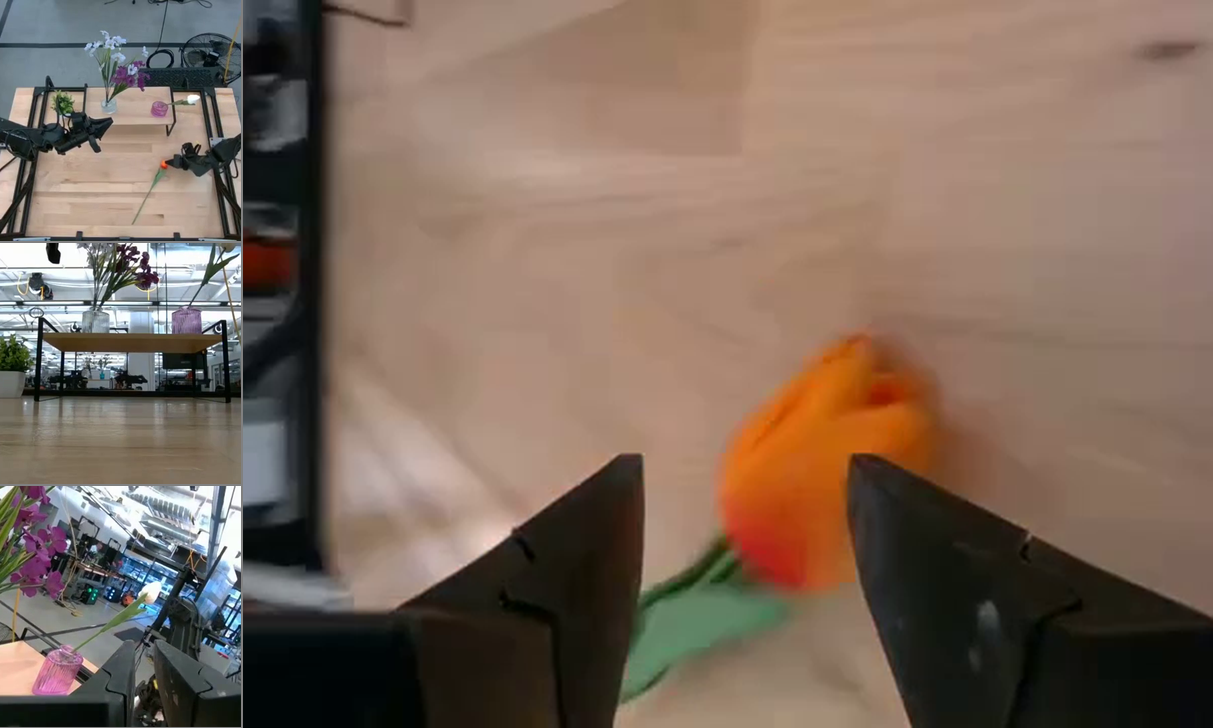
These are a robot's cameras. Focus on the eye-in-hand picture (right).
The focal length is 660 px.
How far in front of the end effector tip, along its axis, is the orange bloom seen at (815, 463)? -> I'd say 0.7 centimeters.
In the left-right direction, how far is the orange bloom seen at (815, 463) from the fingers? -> I'd say 1.3 centimeters right.
